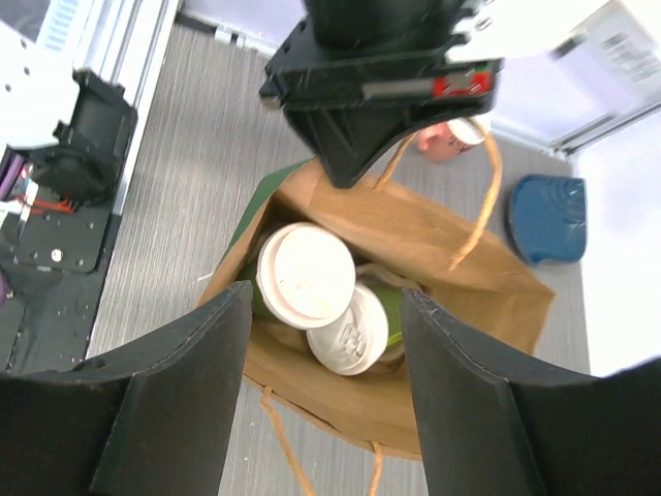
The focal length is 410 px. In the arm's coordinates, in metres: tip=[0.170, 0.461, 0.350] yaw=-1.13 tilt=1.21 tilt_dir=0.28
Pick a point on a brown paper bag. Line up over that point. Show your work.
Brown paper bag: pixel (435, 238)
Spot straight below the gripper: (213, 347)
Offset right in the picture ≈ 0.123 m
Offset up in the picture ≈ 0.068 m
Picture right, in the arm's axes = (cos(yaw), sin(yaw)) = (cos(-1.13), sin(-1.13)) = (0.427, -0.904)
Picture up, in the arm's axes = (-sin(yaw), cos(yaw)) = (0.904, 0.427)
Move = offset right · picture right + offset up · picture up = 0.123 · (0.427, -0.904) + 0.068 · (0.904, 0.427) = (0.114, -0.082) m
New position = tip + move = (0.170, 0.461) + (0.114, -0.082) = (0.284, 0.379) m
Distance to move = √(0.114² + (-0.082)²) = 0.140 m
Lined up before the move (within 0.02 m)? 0.140 ≥ 0.02, so no
